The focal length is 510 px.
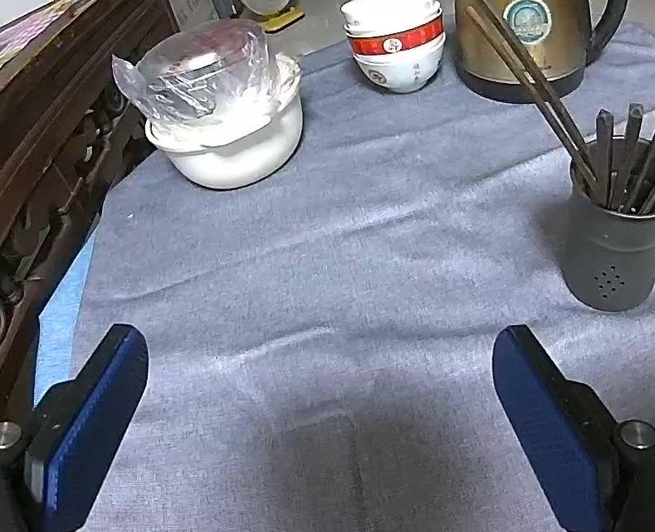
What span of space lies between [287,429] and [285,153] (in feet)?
1.02

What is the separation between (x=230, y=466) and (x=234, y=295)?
16.1 cm

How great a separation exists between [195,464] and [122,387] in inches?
10.83

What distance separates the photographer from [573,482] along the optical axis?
7.6cm

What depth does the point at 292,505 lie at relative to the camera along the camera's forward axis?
30.9 centimetres

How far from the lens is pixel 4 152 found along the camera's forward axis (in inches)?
18.16

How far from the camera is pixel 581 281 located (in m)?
0.34

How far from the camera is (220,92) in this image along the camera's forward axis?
1.509ft

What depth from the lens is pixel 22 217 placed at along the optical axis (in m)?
0.49

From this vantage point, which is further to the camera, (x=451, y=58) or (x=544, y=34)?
(x=451, y=58)

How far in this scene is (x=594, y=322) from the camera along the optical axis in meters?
0.33

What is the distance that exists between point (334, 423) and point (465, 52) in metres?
0.43

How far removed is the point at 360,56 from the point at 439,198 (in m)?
0.22

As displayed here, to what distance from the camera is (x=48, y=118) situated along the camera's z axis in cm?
53.7

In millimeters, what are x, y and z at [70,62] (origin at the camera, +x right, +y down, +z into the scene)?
(-346, -263, 582)

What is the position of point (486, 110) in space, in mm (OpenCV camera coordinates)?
(181, -170, 534)

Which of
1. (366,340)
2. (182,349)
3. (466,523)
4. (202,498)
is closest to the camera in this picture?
(466,523)

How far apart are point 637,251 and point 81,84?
2.205 ft

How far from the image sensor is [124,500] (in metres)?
0.33

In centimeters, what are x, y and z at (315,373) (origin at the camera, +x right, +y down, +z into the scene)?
(-0.9, 7.9, 37.0)

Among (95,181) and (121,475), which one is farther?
(95,181)

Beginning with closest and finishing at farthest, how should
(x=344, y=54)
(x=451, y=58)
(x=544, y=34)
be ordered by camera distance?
(x=544, y=34) → (x=451, y=58) → (x=344, y=54)

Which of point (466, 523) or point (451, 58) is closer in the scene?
point (466, 523)
